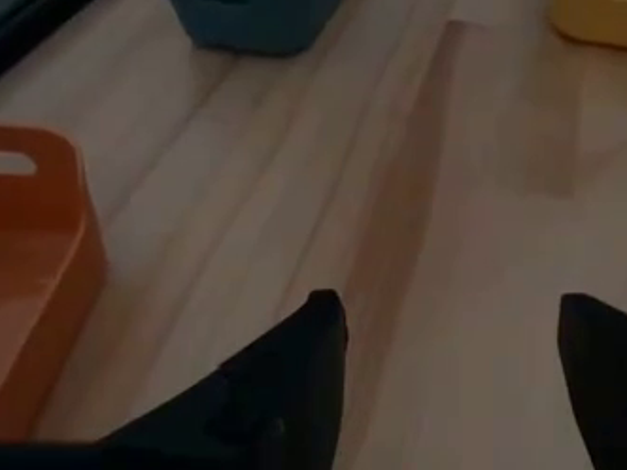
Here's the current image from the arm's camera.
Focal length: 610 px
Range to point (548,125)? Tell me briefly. I'd say 31.4 cm.
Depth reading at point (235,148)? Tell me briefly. Looks like 32.5 cm.
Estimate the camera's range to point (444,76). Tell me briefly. Close to 35.2 cm.
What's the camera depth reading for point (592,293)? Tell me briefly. I'd say 24.2 cm.
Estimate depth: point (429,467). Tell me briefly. Maybe 20.5 cm.
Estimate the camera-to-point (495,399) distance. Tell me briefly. I'd say 21.8 cm.
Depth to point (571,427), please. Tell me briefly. Point (571,427) sits about 20.7 cm away.
